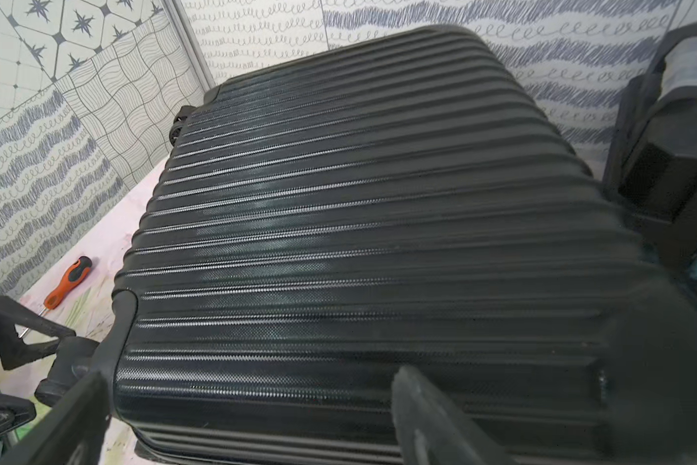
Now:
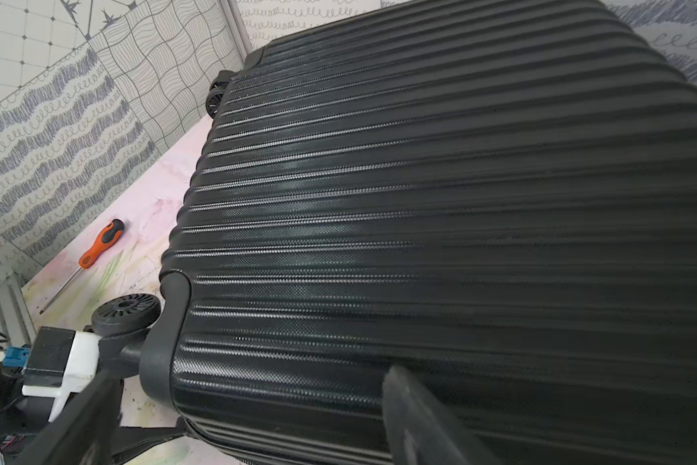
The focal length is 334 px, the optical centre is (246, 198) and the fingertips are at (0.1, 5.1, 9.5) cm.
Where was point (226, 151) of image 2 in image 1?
[182, 179]
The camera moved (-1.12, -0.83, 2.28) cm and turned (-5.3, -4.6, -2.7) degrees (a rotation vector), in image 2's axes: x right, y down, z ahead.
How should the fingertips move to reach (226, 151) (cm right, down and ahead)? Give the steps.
In image 1: (182, 179)
Lens distortion: small, but non-square pixels can throw off triangulation
Estimated depth ≈ 23.1 cm
Right of the camera ≈ -1.4 cm
Down from the camera ≈ -3.0 cm
From the fingertips = (right, down, depth) - fingertips = (-1.4, -3.0, 23.1) - (0.1, 5.1, 9.5) = (-1.5, -8.1, 13.6) cm
If I closed now, would that point be between the fingertips? no
